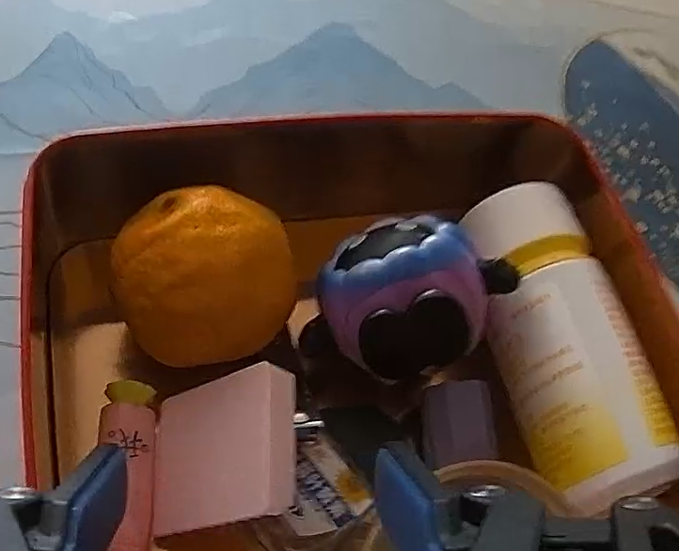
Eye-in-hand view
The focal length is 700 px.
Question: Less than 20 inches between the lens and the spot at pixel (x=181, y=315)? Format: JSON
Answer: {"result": true}

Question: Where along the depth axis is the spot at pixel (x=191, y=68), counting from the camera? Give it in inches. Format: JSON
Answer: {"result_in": 12.2}

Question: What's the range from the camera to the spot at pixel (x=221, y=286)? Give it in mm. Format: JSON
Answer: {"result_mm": 185}

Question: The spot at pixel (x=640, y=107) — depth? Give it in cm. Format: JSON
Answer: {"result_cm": 36.5}

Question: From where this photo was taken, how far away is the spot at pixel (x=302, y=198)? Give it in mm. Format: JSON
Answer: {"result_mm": 242}

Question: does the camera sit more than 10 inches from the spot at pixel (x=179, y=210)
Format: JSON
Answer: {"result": false}

